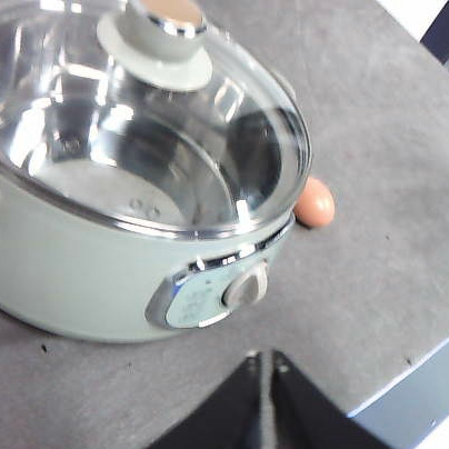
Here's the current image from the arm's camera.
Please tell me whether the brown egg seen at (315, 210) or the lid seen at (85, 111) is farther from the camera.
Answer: brown egg
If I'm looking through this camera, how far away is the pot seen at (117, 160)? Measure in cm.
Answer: 44.7
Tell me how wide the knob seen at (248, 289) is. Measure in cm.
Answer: 3.4
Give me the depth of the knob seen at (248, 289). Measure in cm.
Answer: 33.4
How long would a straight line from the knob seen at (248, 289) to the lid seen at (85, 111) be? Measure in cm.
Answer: 20.4
